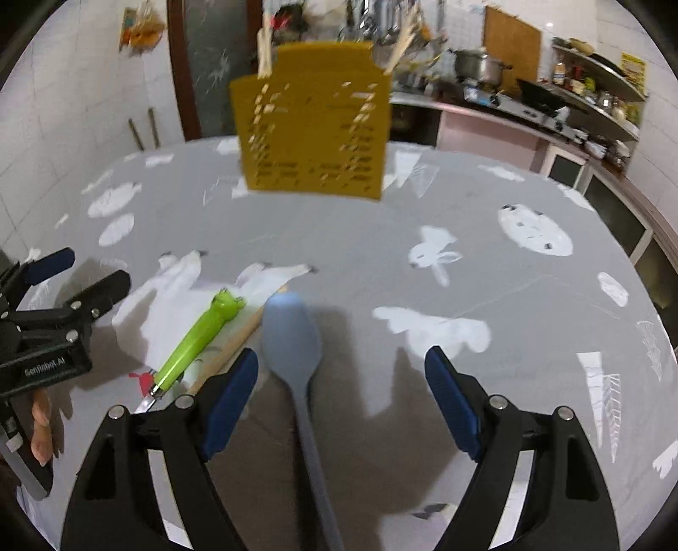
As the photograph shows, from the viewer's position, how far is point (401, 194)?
0.866 feet

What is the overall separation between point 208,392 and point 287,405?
0.059 metres

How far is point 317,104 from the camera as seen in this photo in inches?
7.67

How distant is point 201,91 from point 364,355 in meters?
1.787

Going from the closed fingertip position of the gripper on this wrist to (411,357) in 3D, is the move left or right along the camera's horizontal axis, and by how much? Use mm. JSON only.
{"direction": "right", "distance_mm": 41}

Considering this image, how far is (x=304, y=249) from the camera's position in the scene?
205 mm

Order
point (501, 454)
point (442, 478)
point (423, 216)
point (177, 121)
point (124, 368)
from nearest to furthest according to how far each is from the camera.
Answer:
point (501, 454) < point (442, 478) < point (124, 368) < point (423, 216) < point (177, 121)

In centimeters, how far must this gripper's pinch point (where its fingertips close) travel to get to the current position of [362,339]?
2.7

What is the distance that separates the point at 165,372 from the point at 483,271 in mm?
240

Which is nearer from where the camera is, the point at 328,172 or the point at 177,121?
the point at 328,172

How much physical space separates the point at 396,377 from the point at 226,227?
194 mm

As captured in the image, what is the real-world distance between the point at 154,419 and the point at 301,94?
0.808 feet

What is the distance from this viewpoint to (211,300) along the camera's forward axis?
171mm

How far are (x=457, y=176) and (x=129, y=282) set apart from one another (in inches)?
14.07

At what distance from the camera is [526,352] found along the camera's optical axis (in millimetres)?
141

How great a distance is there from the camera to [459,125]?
2.766ft

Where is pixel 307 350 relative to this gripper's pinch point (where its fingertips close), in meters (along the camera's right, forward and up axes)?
(-0.019, 0.011, -0.003)

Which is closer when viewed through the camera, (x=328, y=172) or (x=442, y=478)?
(x=442, y=478)

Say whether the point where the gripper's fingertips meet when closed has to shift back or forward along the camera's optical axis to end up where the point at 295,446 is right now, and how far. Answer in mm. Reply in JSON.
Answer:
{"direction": "back", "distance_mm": 19}

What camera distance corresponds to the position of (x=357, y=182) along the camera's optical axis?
249 mm

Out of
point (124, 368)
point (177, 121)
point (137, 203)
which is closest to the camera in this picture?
point (124, 368)

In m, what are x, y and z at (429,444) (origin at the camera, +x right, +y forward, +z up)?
(0.047, 0.110, -0.086)

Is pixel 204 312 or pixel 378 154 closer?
pixel 204 312

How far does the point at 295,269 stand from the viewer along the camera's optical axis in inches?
7.48

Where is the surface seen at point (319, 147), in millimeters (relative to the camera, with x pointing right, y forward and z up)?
(-19, 227, 125)

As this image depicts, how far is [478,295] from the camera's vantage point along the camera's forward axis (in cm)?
17.5

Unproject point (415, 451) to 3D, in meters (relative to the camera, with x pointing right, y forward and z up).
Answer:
(0.038, 0.108, -0.088)
